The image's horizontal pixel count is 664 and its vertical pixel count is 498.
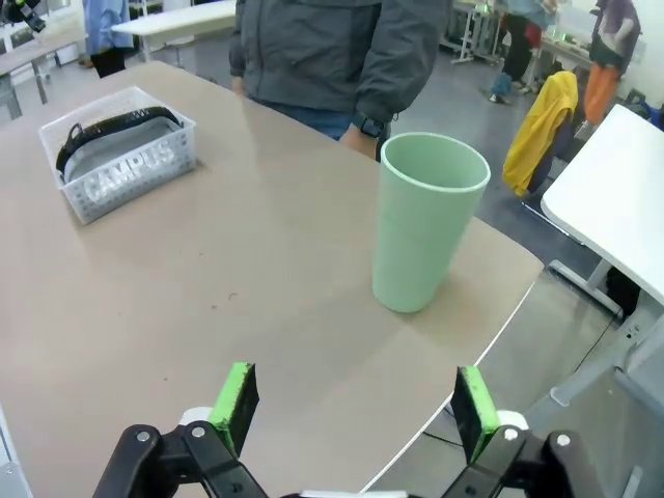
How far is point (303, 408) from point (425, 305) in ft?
0.491

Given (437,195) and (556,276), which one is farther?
(556,276)

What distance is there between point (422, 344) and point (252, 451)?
171 millimetres

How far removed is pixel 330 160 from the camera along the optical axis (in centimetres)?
54.7

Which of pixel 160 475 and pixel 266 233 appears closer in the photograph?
pixel 160 475

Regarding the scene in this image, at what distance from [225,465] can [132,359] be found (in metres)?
0.311

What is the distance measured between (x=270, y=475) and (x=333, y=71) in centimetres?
64.4

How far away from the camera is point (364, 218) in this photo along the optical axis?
44.7 centimetres

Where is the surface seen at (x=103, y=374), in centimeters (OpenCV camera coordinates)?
(-22.4, 11.4, 32.6)

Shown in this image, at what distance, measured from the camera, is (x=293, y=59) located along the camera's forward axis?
2.088 feet

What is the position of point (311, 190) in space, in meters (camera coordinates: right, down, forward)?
(-0.018, -0.094, 0.496)

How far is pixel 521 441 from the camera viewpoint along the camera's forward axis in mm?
82

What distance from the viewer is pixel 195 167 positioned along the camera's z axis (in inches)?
22.17

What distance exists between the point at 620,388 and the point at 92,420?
1534mm

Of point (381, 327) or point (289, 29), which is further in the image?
point (289, 29)

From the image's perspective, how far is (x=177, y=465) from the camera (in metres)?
0.089

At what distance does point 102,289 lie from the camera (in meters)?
0.407

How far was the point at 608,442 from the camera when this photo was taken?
90.6cm

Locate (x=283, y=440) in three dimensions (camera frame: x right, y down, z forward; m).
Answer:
(-0.033, 0.141, 0.275)

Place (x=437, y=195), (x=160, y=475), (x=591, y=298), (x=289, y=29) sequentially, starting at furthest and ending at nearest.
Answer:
1. (x=591, y=298)
2. (x=289, y=29)
3. (x=437, y=195)
4. (x=160, y=475)

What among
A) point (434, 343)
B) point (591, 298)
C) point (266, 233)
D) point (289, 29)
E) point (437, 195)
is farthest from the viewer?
point (591, 298)

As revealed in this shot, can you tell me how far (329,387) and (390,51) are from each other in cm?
53.2

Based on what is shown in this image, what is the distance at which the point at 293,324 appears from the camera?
1.153 feet
